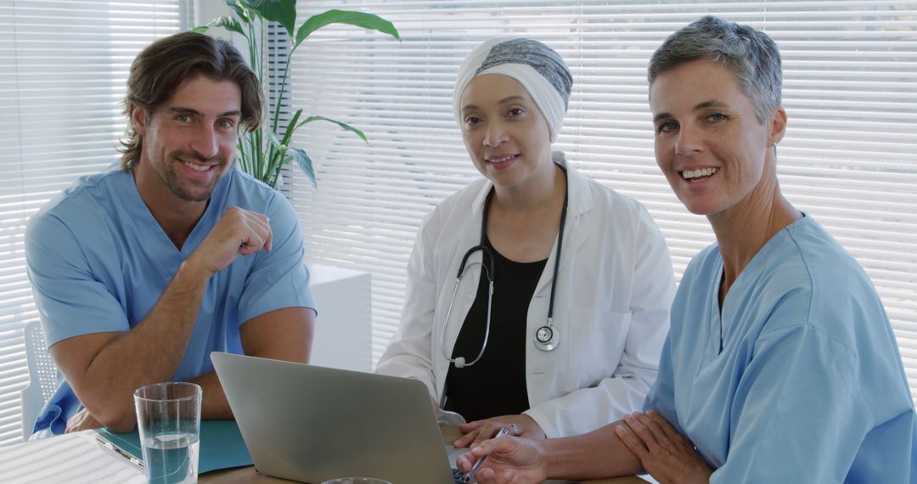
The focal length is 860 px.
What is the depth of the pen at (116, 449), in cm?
157.6
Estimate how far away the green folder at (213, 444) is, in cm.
160.9
